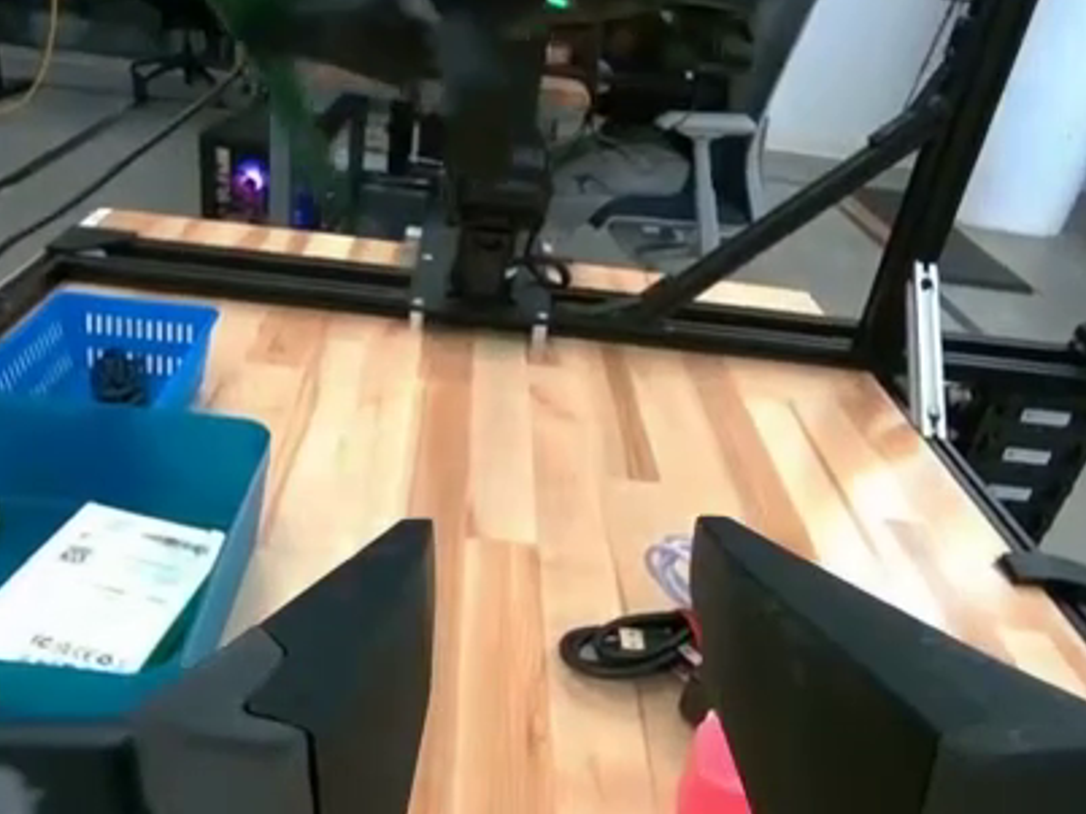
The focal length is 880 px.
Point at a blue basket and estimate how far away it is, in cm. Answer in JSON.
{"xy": [87, 325], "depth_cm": 62.0}
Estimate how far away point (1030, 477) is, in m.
0.858
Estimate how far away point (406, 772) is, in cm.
8.6
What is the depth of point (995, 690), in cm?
6.4
